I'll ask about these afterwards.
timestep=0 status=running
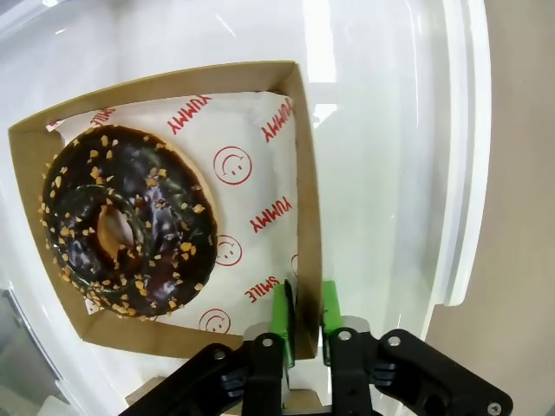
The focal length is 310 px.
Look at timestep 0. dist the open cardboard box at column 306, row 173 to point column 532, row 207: 16 cm.
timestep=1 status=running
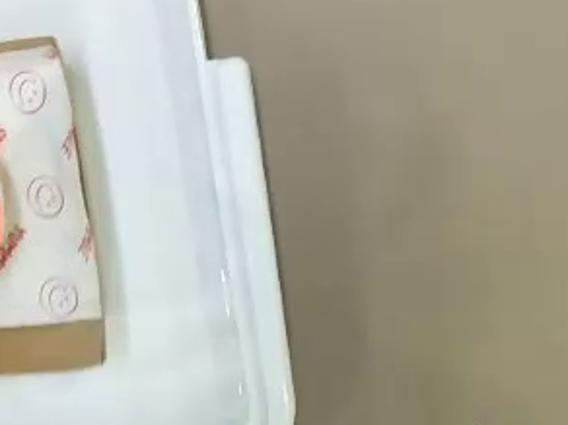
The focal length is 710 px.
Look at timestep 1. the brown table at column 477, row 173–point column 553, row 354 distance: 9 cm.
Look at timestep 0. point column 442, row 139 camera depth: 14 cm.
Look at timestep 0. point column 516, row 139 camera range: 14 cm.
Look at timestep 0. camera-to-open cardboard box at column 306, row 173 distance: 13 cm.
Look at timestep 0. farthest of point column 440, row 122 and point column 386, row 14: Point column 440, row 122.
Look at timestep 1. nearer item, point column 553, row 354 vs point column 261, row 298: Point column 261, row 298.
